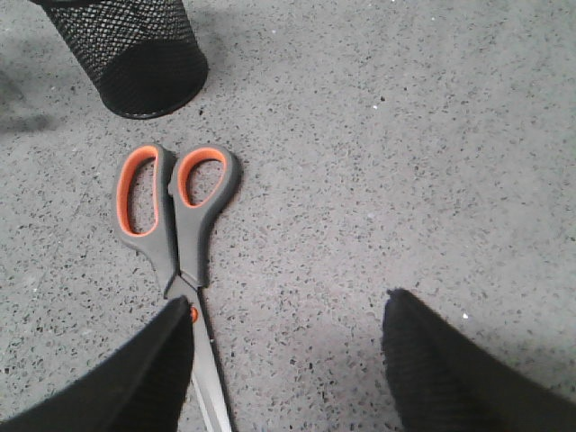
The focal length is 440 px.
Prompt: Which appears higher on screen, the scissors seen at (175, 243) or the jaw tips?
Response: the scissors seen at (175, 243)

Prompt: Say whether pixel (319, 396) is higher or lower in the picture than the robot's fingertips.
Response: lower

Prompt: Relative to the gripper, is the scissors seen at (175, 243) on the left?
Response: yes

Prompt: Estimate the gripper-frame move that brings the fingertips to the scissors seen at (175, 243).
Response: left by 6.5 cm, then down by 3.7 cm, then forward by 13.1 cm

